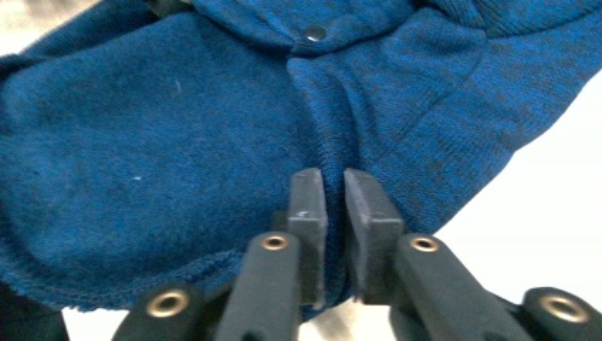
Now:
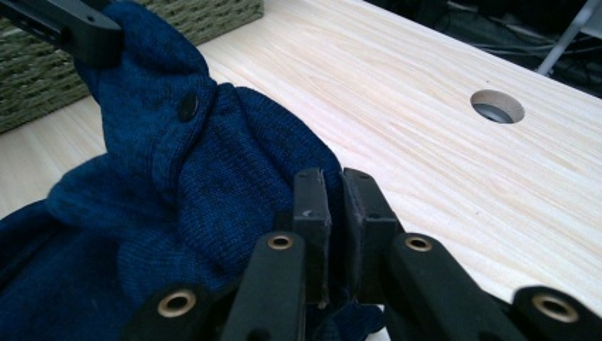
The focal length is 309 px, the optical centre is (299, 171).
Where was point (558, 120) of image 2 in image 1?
out of view
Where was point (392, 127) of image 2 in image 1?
out of view
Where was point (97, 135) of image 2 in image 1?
out of view
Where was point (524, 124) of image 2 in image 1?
out of view
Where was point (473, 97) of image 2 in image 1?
out of view
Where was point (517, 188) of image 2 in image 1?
out of view
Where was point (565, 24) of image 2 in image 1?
out of view
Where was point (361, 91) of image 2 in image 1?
out of view
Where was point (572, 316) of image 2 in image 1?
on the gripper
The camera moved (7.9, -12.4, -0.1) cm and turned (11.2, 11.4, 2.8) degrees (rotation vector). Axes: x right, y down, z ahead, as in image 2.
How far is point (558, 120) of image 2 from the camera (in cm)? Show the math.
In image 1: out of view, so can't triangulate
Depth ≈ 28.8 cm
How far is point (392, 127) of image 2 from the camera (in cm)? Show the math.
In image 1: out of view, so can't triangulate
Depth ≈ 28.1 cm
